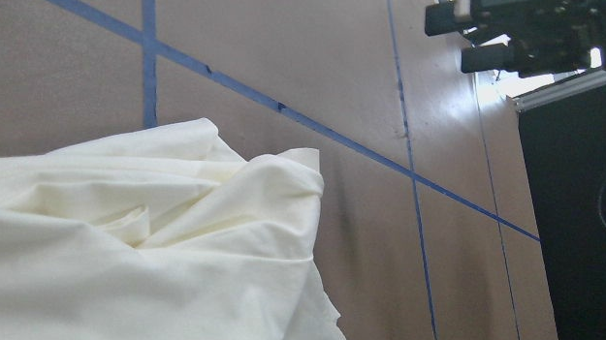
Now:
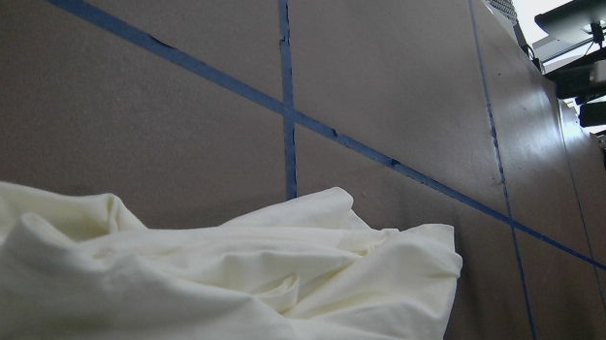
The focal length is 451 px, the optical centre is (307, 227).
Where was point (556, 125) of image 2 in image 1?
[470, 84]
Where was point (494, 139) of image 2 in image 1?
[399, 92]
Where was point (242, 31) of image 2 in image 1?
out of view
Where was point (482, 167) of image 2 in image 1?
[384, 119]
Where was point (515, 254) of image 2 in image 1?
[414, 205]
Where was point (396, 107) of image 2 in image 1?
[287, 49]
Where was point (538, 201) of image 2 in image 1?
[444, 157]
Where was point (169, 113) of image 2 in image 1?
out of view
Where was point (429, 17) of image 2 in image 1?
out of view
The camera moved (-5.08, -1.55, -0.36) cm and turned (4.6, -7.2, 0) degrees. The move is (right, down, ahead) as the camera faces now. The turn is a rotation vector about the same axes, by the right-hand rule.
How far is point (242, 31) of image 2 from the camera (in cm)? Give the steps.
Match in image 1: out of view, so can't triangulate
Depth by eye ~ 29.8 cm
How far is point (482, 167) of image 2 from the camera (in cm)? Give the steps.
Match in image 1: (384, 119)
Lens distortion: small
Corrected for the turn = (384, 119) rotated by (-4.6, 7.2, 0) degrees = (442, 154)
Parallax in x = 442 - 482 = -40 px
Pixels from centre = 442 - 307 = 135 px
Depth = (focal length * move right - pixels from centre * move ahead) / parallax = (451 * (-5.08) - 135 * (-0.36)) / (-40) = (-2291.08 - (-48.6)) / (-40) = -2242.48 / (-40) = 56.1 cm
